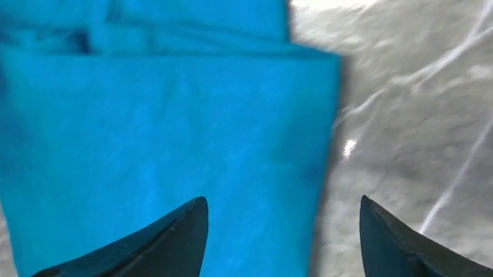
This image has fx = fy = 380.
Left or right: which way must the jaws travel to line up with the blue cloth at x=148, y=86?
Left

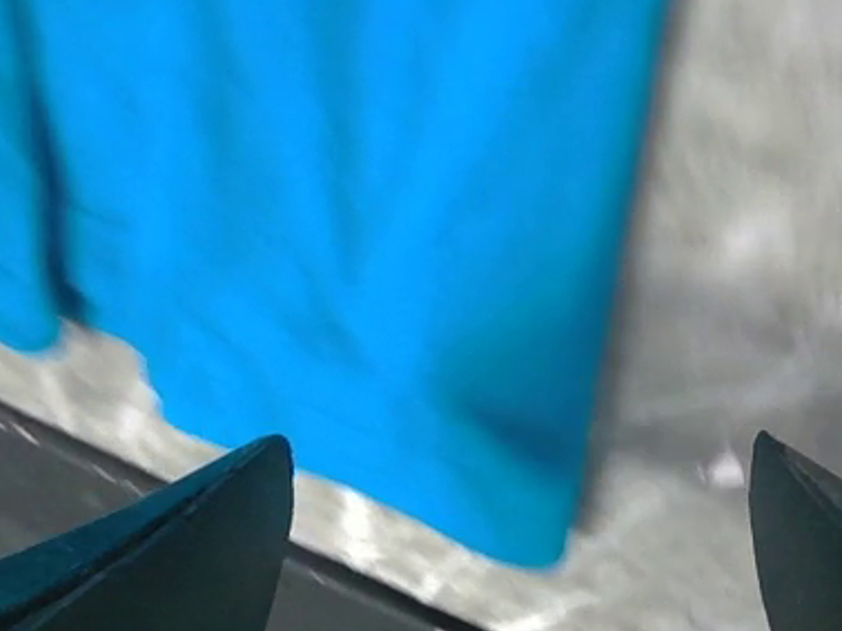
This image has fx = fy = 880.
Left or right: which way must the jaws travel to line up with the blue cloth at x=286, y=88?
Left

